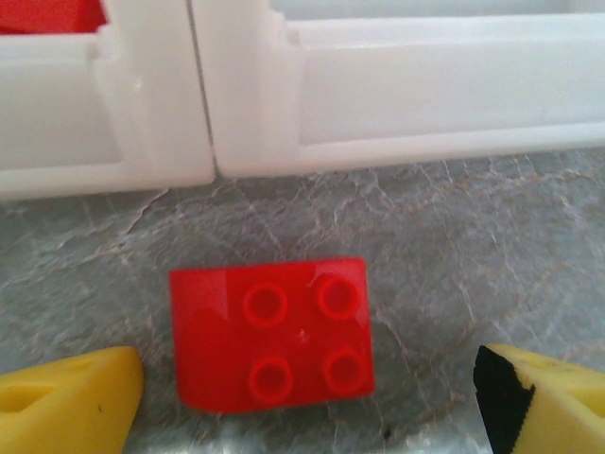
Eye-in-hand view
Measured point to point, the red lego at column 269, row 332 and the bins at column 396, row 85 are 2.2 in apart.
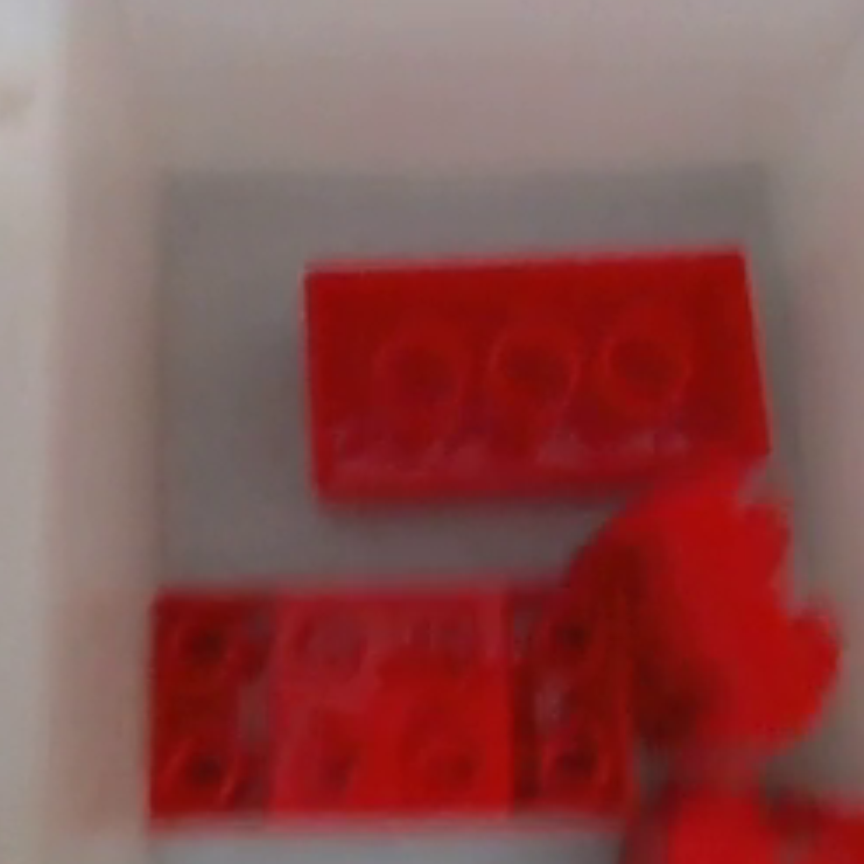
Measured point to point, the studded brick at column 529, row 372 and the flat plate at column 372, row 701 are 1.9 in apart.
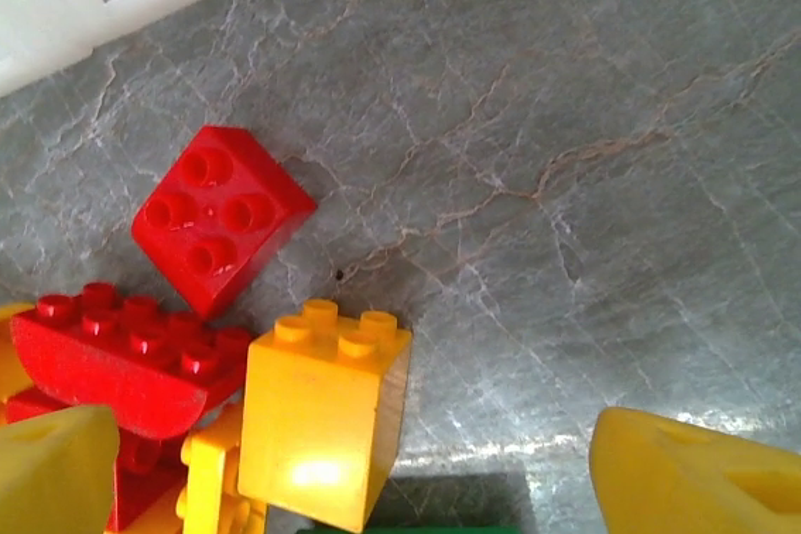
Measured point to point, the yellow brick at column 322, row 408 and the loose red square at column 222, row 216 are 2.0 in apart.
